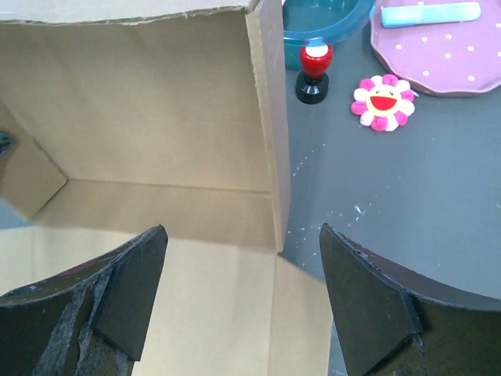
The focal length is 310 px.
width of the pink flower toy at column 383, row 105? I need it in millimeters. 66 millimeters
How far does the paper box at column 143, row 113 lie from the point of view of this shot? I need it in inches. 9.9 inches
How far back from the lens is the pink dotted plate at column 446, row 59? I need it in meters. 0.377 meters
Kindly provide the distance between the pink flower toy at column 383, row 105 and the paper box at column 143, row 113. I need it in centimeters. 27.0 centimeters
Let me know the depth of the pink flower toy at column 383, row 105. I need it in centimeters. 35.9 centimeters
